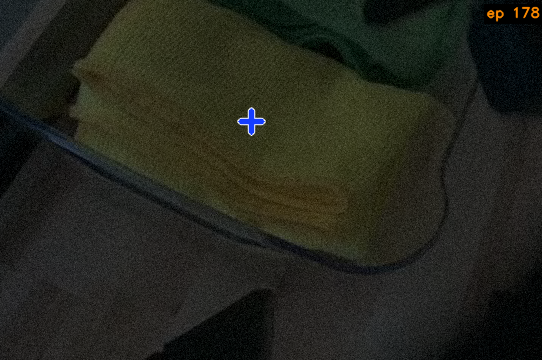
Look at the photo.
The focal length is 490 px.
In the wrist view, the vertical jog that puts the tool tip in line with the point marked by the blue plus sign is 24 mm up.
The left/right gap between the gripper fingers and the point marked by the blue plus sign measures 48 mm to the left.
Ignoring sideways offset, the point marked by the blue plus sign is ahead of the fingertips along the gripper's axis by 123 mm.
